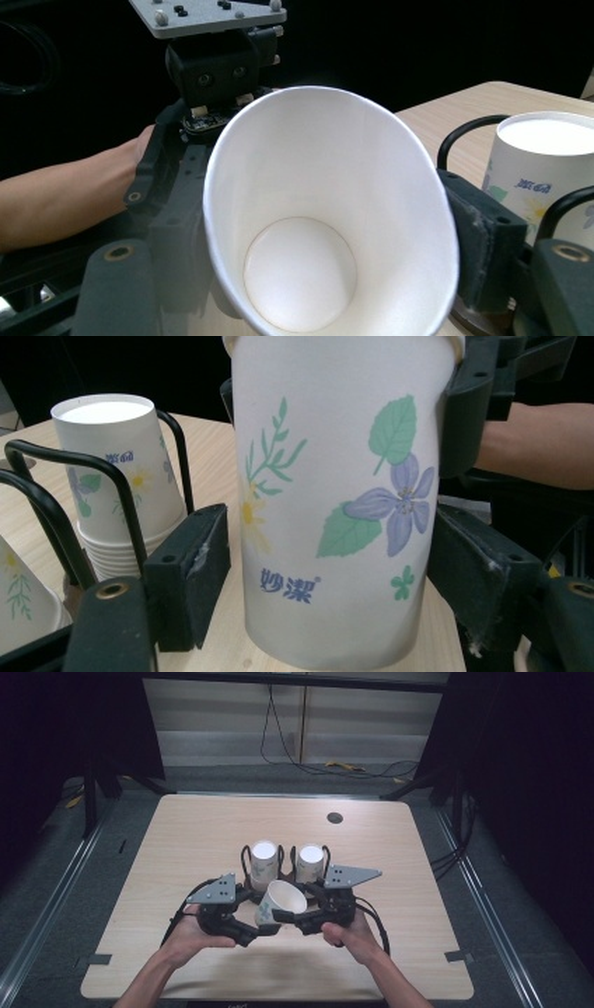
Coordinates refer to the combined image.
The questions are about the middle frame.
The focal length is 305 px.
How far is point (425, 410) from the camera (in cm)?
7.3
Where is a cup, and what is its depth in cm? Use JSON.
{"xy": [336, 497], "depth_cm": 6.8}
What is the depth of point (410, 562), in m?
0.08
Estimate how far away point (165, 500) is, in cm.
20.6
